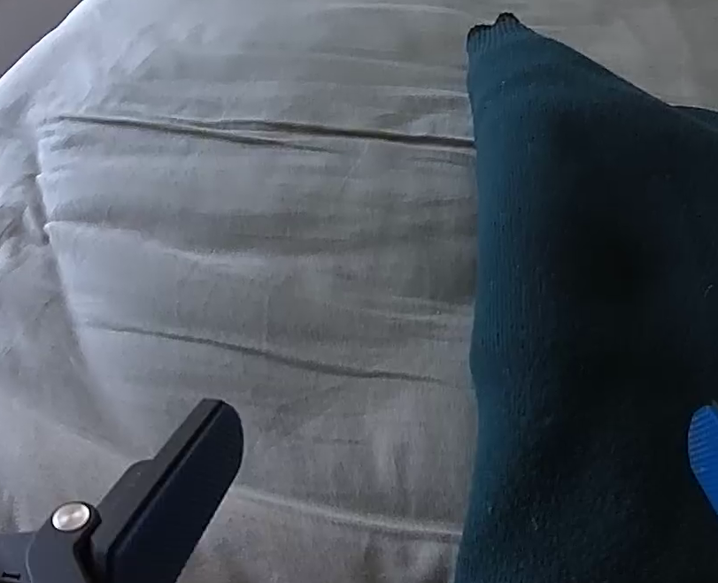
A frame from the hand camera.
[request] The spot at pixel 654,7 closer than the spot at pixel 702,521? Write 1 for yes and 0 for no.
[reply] 0
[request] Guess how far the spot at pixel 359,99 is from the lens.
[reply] 31 cm
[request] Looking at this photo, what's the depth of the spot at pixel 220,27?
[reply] 39 cm
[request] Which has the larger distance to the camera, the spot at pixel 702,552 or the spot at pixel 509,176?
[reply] The spot at pixel 509,176
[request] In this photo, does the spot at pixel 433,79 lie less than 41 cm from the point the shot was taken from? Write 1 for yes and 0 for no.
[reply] 1
